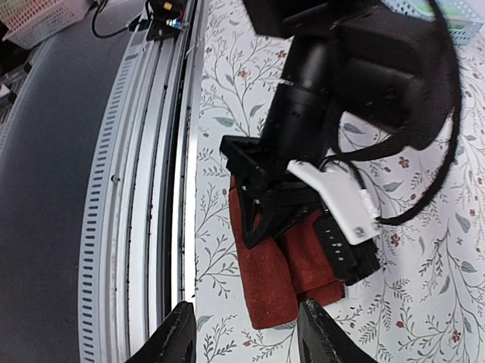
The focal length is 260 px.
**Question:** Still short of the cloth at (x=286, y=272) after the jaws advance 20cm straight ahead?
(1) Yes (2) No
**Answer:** (2) No

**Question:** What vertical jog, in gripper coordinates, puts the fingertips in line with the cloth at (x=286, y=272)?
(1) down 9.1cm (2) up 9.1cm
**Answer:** (1) down 9.1cm

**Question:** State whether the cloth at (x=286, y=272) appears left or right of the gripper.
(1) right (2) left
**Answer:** (1) right

